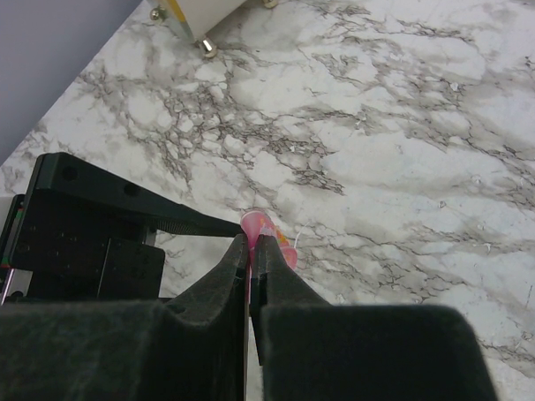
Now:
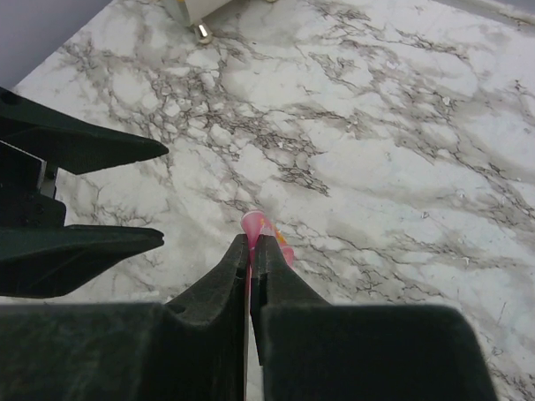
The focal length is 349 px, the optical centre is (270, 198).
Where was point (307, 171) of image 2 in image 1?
[321, 172]
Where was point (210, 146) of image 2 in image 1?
[225, 157]
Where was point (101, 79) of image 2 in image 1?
[118, 103]
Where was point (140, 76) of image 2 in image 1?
[153, 96]
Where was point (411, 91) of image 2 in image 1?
[418, 80]
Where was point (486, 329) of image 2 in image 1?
[513, 314]
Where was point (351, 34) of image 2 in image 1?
[352, 30]
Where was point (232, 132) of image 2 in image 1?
[245, 141]
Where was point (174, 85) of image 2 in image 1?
[185, 101]
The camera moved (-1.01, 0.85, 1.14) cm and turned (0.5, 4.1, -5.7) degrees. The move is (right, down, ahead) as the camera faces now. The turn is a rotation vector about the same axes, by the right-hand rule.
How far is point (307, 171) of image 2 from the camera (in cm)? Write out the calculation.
In image 1: (321, 172)
Lens distortion: small
With the camera's turn undone = (321, 172) rotated by (-0.5, -4.1, 5.7) degrees = (298, 179)
Disparity in x = 298 - 307 = -9 px, too small to triangulate
Depth by eye: about 41.0 cm
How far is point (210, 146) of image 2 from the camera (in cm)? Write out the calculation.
In image 1: (225, 157)
Lens distortion: small
With the camera's turn undone = (225, 157) rotated by (-0.5, -4.1, 5.7) degrees = (204, 154)
Disparity in y = 154 - 146 = 8 px, too small to triangulate
Depth by eye: about 45.2 cm
